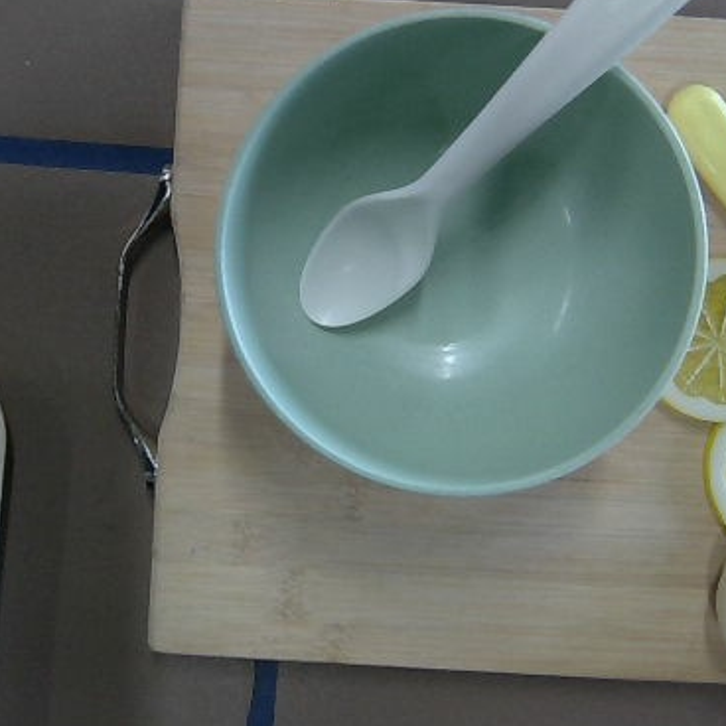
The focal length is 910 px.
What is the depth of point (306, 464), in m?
0.33
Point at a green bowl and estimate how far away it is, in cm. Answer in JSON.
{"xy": [541, 336], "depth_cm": 29.3}
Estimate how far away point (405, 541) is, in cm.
33.1
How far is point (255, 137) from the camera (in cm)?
25.7
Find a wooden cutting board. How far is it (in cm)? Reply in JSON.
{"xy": [287, 559], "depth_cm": 33.0}
